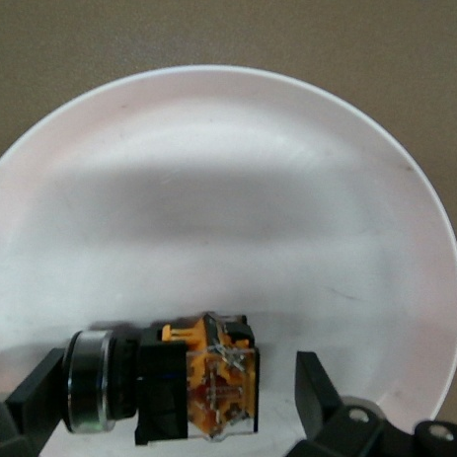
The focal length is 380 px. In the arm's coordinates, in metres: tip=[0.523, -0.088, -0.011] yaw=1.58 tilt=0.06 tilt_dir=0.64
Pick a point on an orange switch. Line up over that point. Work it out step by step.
Orange switch: pixel (190, 382)
Going straight down, the gripper lands at: (187, 360)
Error right in the picture ≈ 0.002 m
Error up in the picture ≈ 0.011 m (measured parallel to the ground, though from here the point appears below the landing spot)
Picture right, in the arm's axes = (cos(yaw), sin(yaw)) = (cos(1.58), sin(1.58)) = (-0.009, 1.000)
Picture up, in the arm's axes = (-sin(yaw), cos(yaw)) = (-1.000, -0.009)
Move = error right × picture right + error up × picture up = 0.002 × (-0.009, 1.000) + 0.011 × (-1.000, -0.009) = (-0.011, 0.002) m
Target = tip + move = (0.523, -0.088) + (-0.011, 0.002) = (0.512, -0.086) m
Length of the move = √((-0.011)² + 0.002²) = 0.011 m
Lined up before the move (within 0.02 m)? 0.011 < 0.02, so yes
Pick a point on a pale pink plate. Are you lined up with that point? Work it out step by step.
Pale pink plate: pixel (190, 199)
Going straight down, the gripper lands at: (187, 360)
Error right in the picture ≈ 0.004 m
Error up in the picture ≈ 0.070 m
Picture right, in the arm's axes = (cos(yaw), sin(yaw)) = (cos(1.58), sin(1.58)) = (-0.009, 1.000)
Picture up, in the arm's axes = (-sin(yaw), cos(yaw)) = (-1.000, -0.009)
Move = error right × picture right + error up × picture up = 0.004 × (-0.009, 1.000) + 0.070 × (-1.000, -0.009) = (-0.070, 0.003) m
Target = tip + move = (0.523, -0.088) + (-0.070, 0.003) = (0.453, -0.085) m
Length of the move = √((-0.070)² + 0.003²) = 0.070 m
Lined up (within 0.02 m)? 0.070 ≥ 0.02, so no
